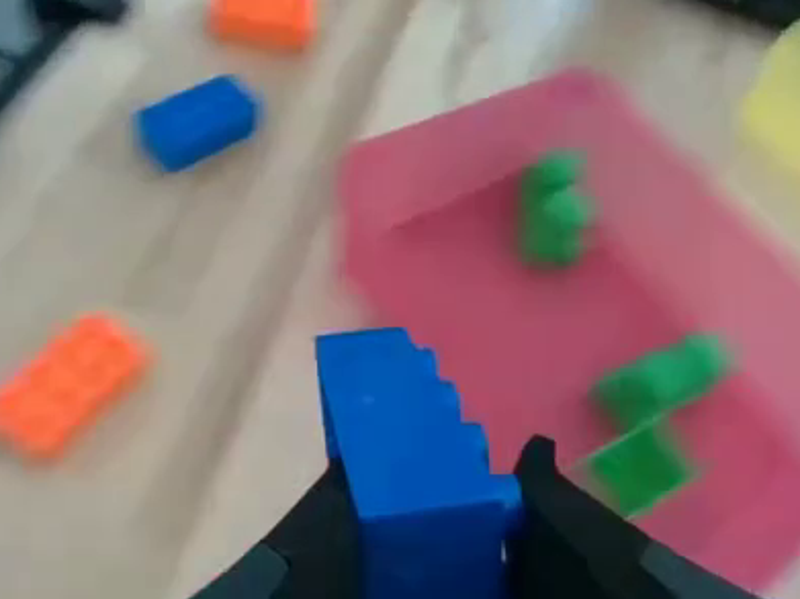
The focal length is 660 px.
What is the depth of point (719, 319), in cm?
37.4
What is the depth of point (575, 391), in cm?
34.9
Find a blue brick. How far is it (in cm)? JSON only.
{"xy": [410, 501], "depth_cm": 8.8}
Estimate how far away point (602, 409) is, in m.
0.346
